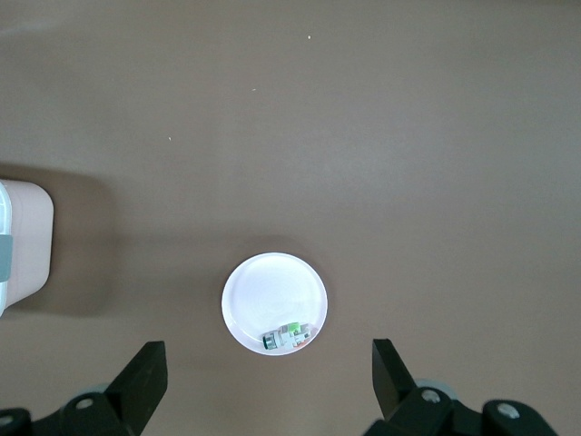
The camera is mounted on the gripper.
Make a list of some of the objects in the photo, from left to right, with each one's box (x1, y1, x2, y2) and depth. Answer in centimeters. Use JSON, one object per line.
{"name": "white plastic container", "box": [0, 180, 54, 316], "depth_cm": 52.2}
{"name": "white round plate", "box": [222, 253, 328, 355], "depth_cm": 62.5}
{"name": "small labeled vial", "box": [262, 322, 311, 350], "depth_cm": 60.4}

